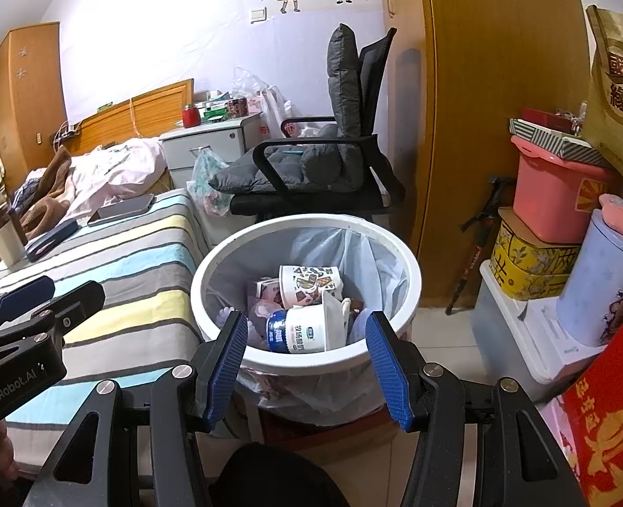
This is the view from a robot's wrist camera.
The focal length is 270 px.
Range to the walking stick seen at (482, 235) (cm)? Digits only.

66.1

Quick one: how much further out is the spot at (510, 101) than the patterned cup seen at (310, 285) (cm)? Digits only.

10.7

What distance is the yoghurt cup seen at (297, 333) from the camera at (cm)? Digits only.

22.6

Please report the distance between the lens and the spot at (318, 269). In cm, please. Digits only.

36.7

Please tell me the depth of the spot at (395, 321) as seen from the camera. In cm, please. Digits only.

21.1

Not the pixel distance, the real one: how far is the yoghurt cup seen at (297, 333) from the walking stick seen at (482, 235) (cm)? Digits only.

67.0

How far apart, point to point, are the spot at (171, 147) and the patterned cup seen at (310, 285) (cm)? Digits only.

99.6

